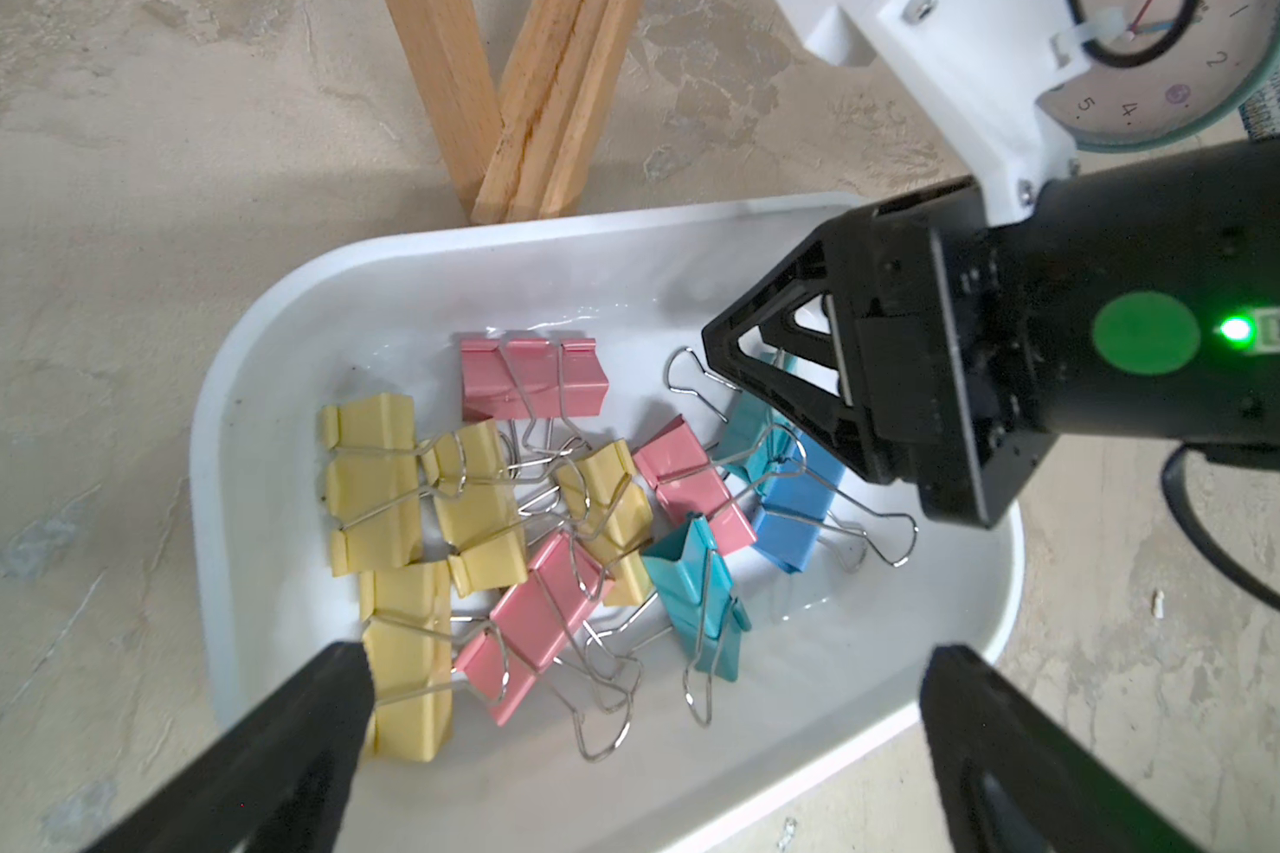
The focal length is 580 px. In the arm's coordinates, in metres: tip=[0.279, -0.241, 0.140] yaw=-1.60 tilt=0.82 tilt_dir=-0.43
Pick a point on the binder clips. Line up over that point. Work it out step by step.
Binder clips: at (534, 619)
Going straight down, the gripper lands at: (527, 593)
Gap right in the image ≈ 0.002 m
Gap up in the image ≈ -0.008 m
Image right, in the arm's axes = (cos(yaw), sin(yaw)) = (cos(-1.60), sin(-1.60)) = (-0.029, -1.000)
Image up, in the arm's axes = (-sin(yaw), cos(yaw)) = (1.000, -0.029)
Move = gap right × image right + gap up × image up = 0.002 × (-0.029, -1.000) + (-0.008) × (1.000, -0.029) = (-0.008, -0.002) m
Target = tip + move = (0.279, -0.241) + (-0.008, -0.002) = (0.271, -0.243) m
Distance to move = √((-0.008)² + (-0.002)²) = 0.008 m
Lined up before moving (within 0.02 m)? 0.008 < 0.02, so yes
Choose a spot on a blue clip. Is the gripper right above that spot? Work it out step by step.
Blue clip: at (794, 522)
Going straight down, the gripper lands at: (527, 593)
Gap right in the image ≈ 0.104 m
Gap up in the image ≈ 0.020 m
Image right, in the arm's axes = (cos(yaw), sin(yaw)) = (cos(-1.60), sin(-1.60)) = (-0.029, -1.000)
Image up, in the arm's axes = (-sin(yaw), cos(yaw)) = (1.000, -0.029)
Move = gap right × image right + gap up × image up = 0.104 × (-0.029, -1.000) + 0.020 × (1.000, -0.029) = (0.017, -0.105) m
Target = tip + move = (0.279, -0.241) + (0.017, -0.105) = (0.296, -0.346) m
Distance to move = √(0.017² + (-0.105)²) = 0.106 m
Lined up (within 0.02 m)? 0.106 ≥ 0.02, so no
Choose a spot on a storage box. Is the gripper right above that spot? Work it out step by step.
Storage box: at (884, 648)
Going straight down, the gripper lands at: (527, 593)
Gap right in the image ≈ 0.127 m
Gap up in the image ≈ -0.021 m
Image right, in the arm's axes = (cos(yaw), sin(yaw)) = (cos(-1.60), sin(-1.60)) = (-0.029, -1.000)
Image up, in the arm's axes = (-sin(yaw), cos(yaw)) = (1.000, -0.029)
Move = gap right × image right + gap up × image up = 0.127 × (-0.029, -1.000) + (-0.021) × (1.000, -0.029) = (-0.025, -0.126) m
Target = tip + move = (0.279, -0.241) + (-0.025, -0.126) = (0.254, -0.367) m
Distance to move = √((-0.025)² + (-0.126)²) = 0.128 m
Lined up (within 0.02 m)? 0.128 ≥ 0.02, so no
